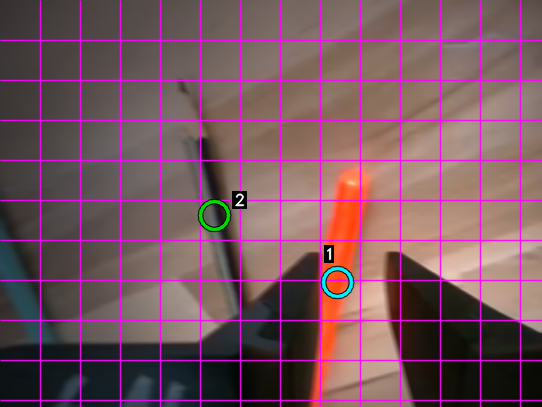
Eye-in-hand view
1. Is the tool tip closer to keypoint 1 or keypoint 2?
keypoint 1
